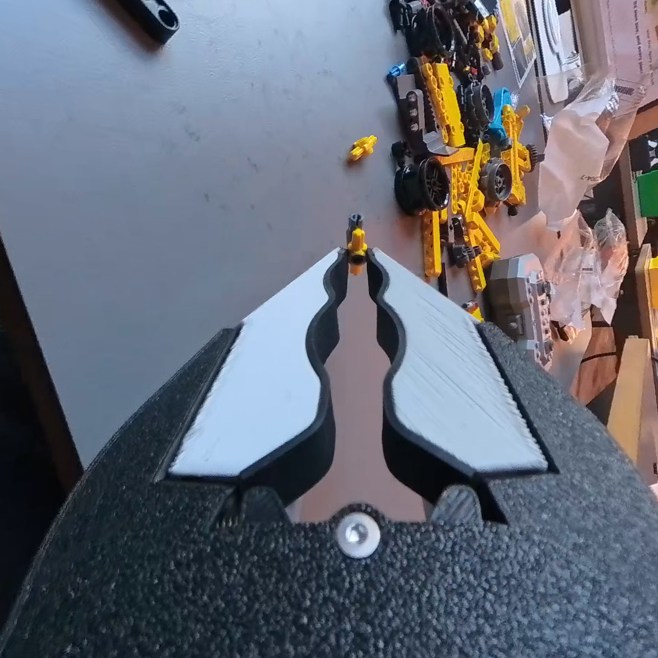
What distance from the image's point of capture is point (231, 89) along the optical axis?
136 millimetres

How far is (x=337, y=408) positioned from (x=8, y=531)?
0.140 m

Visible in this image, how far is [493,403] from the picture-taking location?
0.246 feet

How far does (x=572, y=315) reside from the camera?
1.380 ft

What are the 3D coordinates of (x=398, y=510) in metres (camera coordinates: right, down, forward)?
(0.038, 0.094, 0.207)

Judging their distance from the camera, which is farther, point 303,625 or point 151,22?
point 151,22

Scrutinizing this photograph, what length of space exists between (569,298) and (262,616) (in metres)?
0.460

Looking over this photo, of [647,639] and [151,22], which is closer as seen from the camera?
[647,639]

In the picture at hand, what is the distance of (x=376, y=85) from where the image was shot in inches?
7.88

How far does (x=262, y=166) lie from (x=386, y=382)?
0.105 metres

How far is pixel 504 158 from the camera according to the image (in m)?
0.314

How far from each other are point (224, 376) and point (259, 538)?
0.037 metres

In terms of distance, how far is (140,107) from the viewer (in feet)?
0.376

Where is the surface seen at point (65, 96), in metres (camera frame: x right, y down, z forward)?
(-0.069, -0.062, 0.101)

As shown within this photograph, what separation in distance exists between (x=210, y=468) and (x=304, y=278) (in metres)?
0.063

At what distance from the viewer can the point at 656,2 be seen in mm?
387

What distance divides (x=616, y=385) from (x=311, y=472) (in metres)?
0.573

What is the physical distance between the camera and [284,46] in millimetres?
153

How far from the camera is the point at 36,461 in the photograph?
18.3 centimetres

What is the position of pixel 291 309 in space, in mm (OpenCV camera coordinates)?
(-9, -6, 104)
